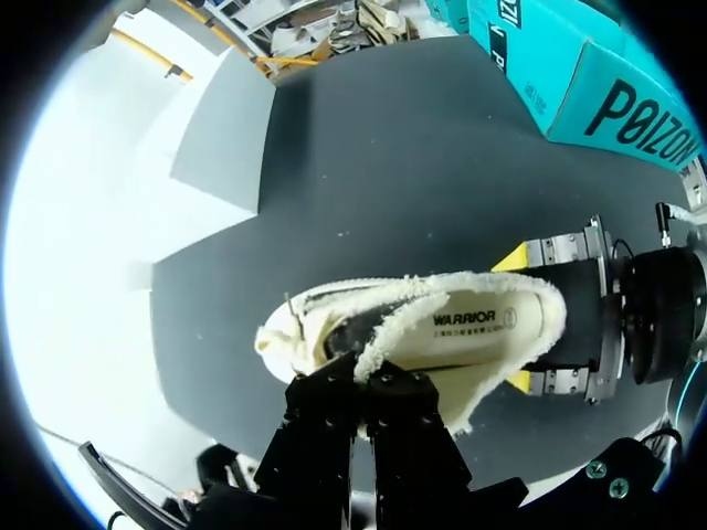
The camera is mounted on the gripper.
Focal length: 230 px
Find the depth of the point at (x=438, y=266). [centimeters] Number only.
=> 21
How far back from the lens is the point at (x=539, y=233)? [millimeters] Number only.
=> 174
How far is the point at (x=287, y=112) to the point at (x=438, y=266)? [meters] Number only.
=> 0.33
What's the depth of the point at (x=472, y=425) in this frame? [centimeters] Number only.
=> 17
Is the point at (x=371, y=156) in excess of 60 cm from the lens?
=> nope
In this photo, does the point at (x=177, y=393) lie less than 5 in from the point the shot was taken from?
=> nope
